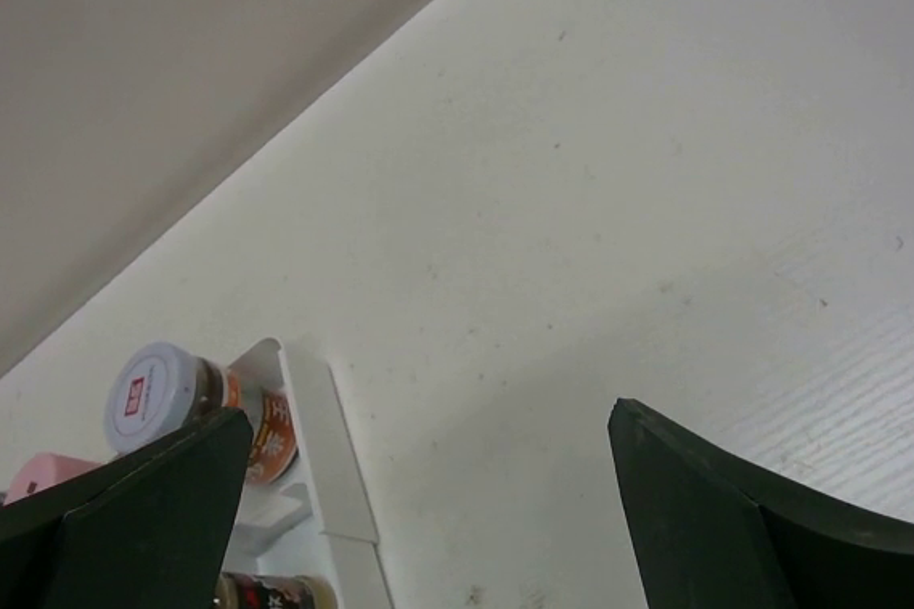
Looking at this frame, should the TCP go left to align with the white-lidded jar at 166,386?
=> Yes
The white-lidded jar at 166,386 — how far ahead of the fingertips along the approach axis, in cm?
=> 10.6 centimeters
